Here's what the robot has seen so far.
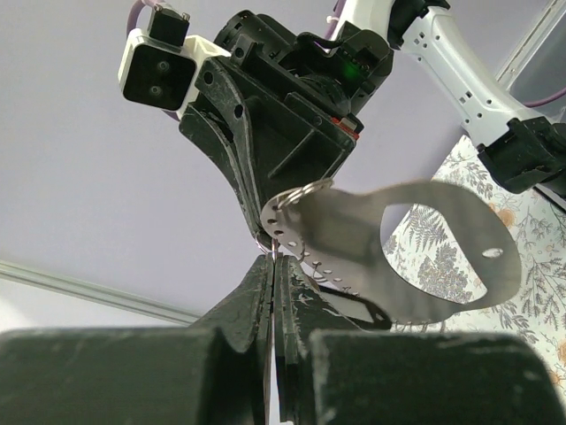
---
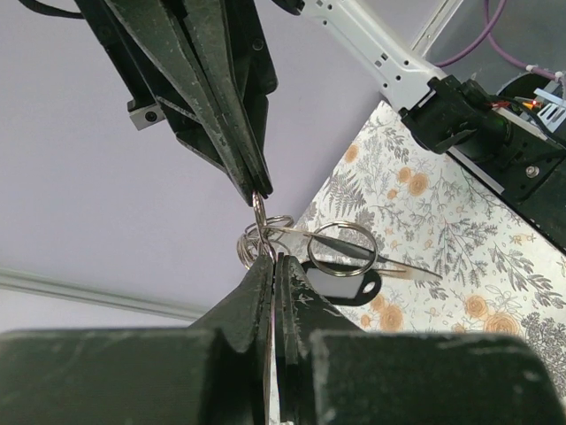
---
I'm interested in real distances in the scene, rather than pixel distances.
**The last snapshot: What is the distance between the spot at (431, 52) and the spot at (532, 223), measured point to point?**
39.1 cm.

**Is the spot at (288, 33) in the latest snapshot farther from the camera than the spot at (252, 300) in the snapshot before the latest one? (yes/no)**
Yes.

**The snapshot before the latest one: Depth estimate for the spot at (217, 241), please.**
90.5 cm.

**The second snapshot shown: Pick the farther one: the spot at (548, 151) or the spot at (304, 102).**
The spot at (304, 102).

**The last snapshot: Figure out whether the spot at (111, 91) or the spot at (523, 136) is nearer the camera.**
The spot at (523, 136).

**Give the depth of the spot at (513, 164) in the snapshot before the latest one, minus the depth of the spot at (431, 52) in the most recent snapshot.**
-24.4 cm.

